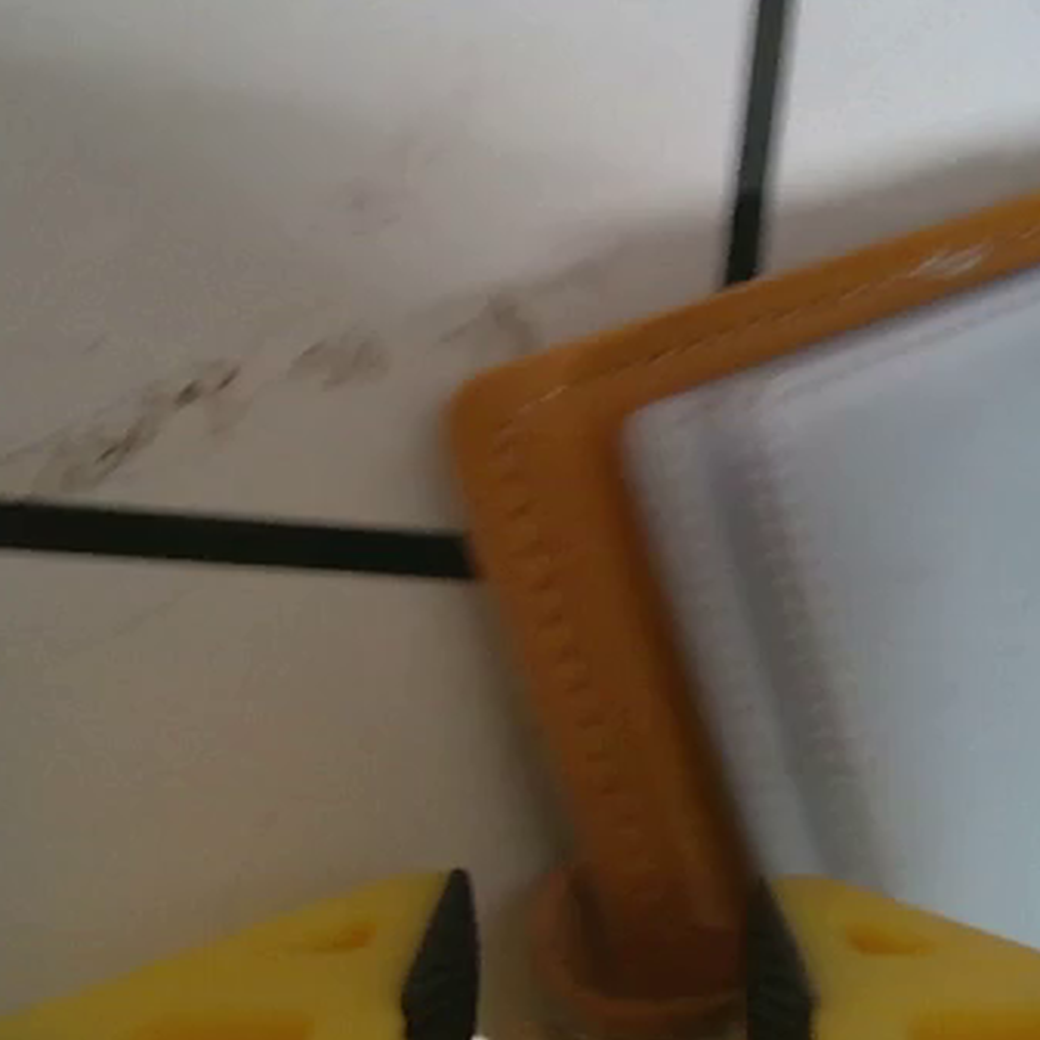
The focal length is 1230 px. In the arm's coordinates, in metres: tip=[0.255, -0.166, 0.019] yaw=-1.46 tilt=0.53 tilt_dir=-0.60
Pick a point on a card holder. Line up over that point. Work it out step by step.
Card holder: at (569, 634)
Going straight down, the gripper lands at: (588, 904)
Error right in the image ≈ -0.002 m
Error up in the image ≈ 0.022 m
Image right, in the arm's axes = (cos(yaw), sin(yaw)) = (cos(-1.46), sin(-1.46)) = (0.111, -0.994)
Image up, in the arm's axes = (-sin(yaw), cos(yaw)) = (0.994, 0.111)
Move = error right × image right + error up × image up = -0.002 × (0.111, -0.994) + 0.022 × (0.994, 0.111) = (0.022, 0.004) m
Goal = tip + move = (0.255, -0.166) + (0.022, 0.004) = (0.277, -0.162) m
Length of the move = √(0.022² + 0.004²) = 0.022 m
Lined up before the move (within 0.02 m)? 0.022 ≥ 0.02, so no
